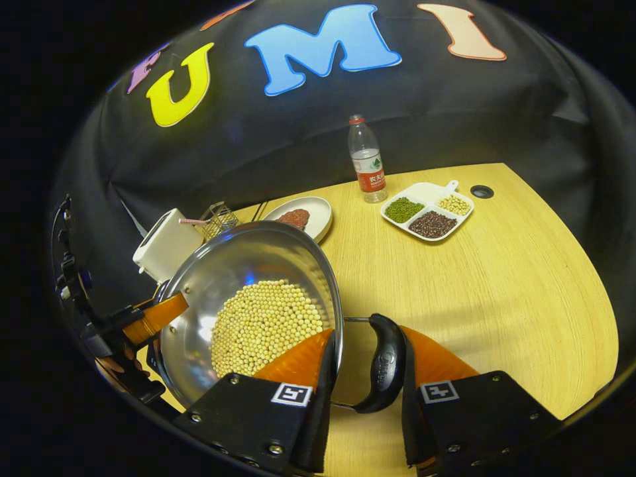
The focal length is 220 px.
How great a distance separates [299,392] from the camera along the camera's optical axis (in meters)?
0.067

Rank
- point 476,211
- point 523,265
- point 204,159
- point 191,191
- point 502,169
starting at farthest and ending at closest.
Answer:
point 191,191, point 204,159, point 502,169, point 476,211, point 523,265

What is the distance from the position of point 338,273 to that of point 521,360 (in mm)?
331

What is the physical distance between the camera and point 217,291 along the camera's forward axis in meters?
0.275

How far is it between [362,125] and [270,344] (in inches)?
16.96

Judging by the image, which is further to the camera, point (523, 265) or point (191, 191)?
point (191, 191)

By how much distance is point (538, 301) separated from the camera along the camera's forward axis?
161 mm

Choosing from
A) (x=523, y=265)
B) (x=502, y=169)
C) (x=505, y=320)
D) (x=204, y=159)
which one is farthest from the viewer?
(x=204, y=159)

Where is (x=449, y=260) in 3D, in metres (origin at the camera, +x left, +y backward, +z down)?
(-0.206, -0.288, 0.039)

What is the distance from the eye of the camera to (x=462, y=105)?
325 mm

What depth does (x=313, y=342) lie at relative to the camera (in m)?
0.123

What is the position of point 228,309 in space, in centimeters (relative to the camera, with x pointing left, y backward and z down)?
(12.7, -26.0, 10.6)

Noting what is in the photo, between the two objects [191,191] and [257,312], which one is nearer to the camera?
[257,312]

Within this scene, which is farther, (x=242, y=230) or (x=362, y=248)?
(x=362, y=248)

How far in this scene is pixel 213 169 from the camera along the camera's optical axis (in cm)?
60.4

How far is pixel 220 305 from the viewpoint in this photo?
268mm

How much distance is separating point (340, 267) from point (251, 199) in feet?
1.494

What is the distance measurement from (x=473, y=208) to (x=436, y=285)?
213 millimetres

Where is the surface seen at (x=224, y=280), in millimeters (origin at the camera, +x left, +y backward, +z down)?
(137, -279, 65)

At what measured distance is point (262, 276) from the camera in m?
0.271

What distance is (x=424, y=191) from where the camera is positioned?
16.01 inches

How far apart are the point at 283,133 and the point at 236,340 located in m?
0.529

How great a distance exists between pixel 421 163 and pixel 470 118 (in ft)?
0.671
